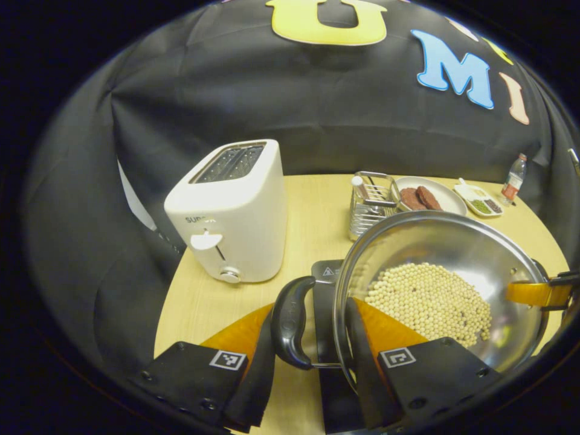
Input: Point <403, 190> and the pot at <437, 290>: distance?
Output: approx. 34.6 centimeters
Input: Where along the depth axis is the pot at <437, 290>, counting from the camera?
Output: approx. 17.3 centimeters
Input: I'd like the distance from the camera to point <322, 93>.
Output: approx. 38.3 centimeters
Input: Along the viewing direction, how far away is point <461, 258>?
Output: approx. 18.9 centimeters
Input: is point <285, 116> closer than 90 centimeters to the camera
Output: yes
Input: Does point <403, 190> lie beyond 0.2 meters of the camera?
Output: yes
